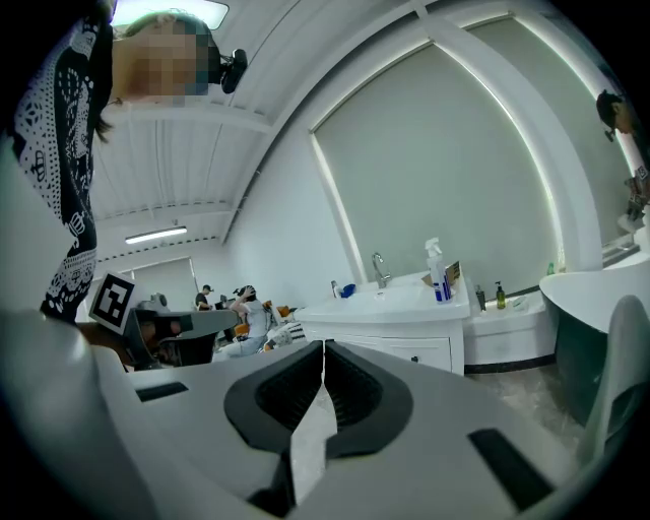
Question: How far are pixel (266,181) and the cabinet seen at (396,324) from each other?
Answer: 2.30 m

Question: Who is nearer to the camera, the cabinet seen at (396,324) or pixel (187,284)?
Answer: the cabinet seen at (396,324)

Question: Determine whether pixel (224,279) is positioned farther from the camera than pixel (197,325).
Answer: yep

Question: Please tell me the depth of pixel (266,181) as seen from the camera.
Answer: 1.96 m

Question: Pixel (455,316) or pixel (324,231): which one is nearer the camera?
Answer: pixel (455,316)

